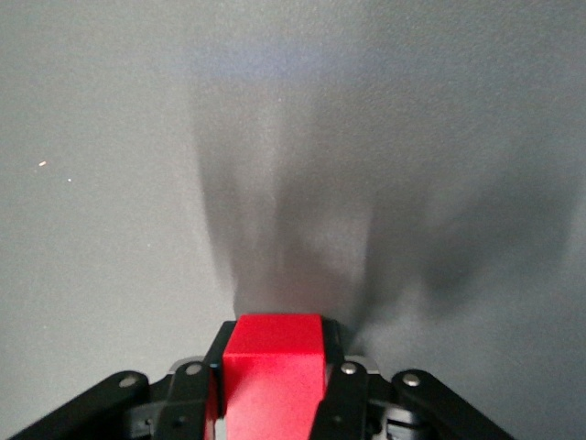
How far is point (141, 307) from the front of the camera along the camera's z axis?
6.63 inches

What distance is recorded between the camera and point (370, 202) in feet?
0.435

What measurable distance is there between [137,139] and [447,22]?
0.118 meters

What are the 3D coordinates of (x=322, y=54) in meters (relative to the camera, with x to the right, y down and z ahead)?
(0.009, -0.056, 0.118)

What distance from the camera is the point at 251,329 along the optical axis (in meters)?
0.139

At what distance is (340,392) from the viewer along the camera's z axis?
0.335 feet

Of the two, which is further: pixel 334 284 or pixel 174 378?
pixel 334 284

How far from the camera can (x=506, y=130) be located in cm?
11.7

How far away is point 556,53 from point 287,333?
0.422ft

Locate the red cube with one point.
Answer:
[272, 371]

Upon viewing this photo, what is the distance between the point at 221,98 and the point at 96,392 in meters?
0.104

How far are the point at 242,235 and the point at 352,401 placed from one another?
0.252 ft

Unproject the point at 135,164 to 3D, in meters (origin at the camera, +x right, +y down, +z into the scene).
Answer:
(-0.065, -0.023, 0.144)

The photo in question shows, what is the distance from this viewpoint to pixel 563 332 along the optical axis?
0.137 m

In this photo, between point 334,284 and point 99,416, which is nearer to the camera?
point 99,416

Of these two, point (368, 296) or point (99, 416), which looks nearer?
point (99, 416)

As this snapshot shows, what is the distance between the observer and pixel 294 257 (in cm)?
14.6

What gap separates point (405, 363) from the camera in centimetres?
15.4
